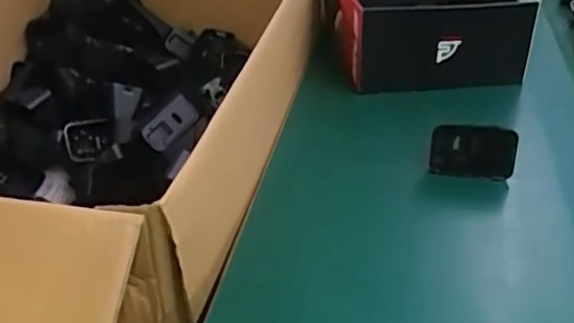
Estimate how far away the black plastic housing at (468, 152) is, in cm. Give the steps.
Edge pixels: (430, 147), (516, 154)
Physical size ≈ 7.2 cm
Apparent size = √((516 − 430)² + (154 − 147)²) = 86 px
Focal length ≈ 600 px
Depth = focal length × physical size / apparent size = 600 × 7.2 / 86 = 50.2 cm
